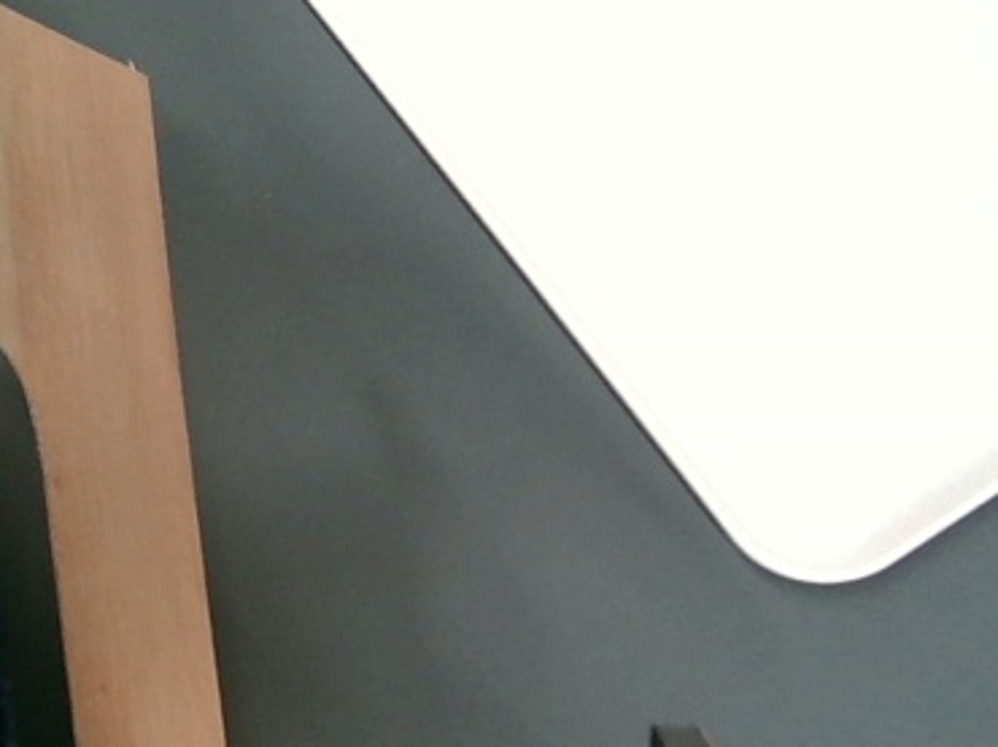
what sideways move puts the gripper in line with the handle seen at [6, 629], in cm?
4 left
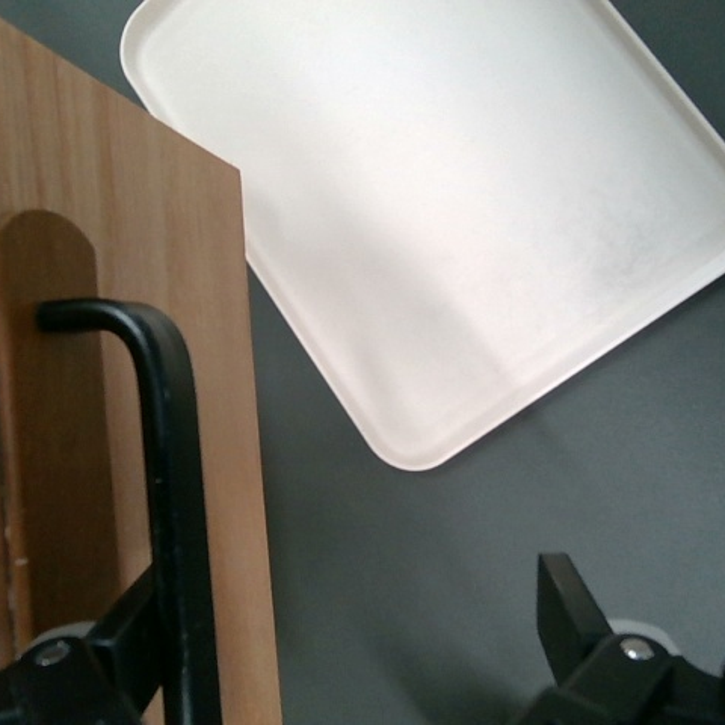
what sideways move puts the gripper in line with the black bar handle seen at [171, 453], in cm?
4 left
